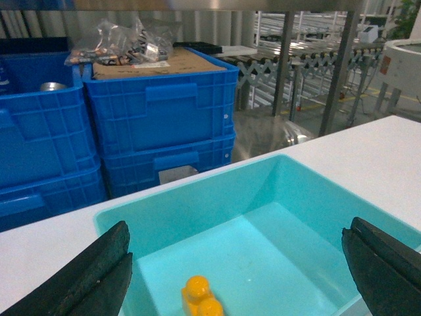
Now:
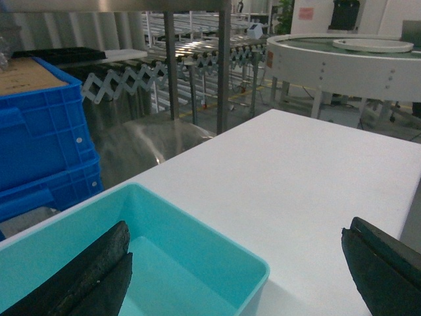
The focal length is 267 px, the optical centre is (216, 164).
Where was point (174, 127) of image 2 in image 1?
[274, 123]
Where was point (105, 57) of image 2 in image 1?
[221, 52]
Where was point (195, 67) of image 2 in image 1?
[301, 67]
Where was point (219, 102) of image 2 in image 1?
[328, 102]
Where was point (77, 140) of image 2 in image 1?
[225, 116]
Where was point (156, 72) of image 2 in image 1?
[264, 69]
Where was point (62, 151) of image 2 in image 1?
[212, 123]
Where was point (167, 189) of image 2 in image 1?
hidden
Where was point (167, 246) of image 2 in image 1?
[303, 212]
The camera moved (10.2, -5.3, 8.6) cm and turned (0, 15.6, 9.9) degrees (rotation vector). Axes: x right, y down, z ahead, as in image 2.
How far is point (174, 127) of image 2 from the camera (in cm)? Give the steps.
In image 1: (274, 123)
Lens distortion: small
Corrected for the turn = (274, 123) rotated by (0, -15.6, -9.9) degrees = (193, 121)
Disparity in x = 193 - 174 = 19 px
Pixels from centre = 193 - 216 = -23 px
Depth = (focal length * move right - pixels from centre * move ahead) / disparity = (267 * 10.2 - (-23) * 8.6) / 19 = (2723.4 - (-197.8)) / 19 = 2921.2 / 19 = 153.7 cm
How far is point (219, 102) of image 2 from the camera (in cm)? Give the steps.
In image 1: (328, 102)
Lens distortion: small
Corrected for the turn = (328, 102) rotated by (0, -15.6, -9.9) degrees = (239, 95)
Disparity in x = 239 - 219 = 20 px
Pixels from centre = 239 - 216 = 23 px
Depth = (focal length * move right - pixels from centre * move ahead) / disparity = (267 * 10.2 - 23 * 8.6) / 20 = (2723.4 - 197.8) / 20 = 2525.6 / 20 = 126.3 cm
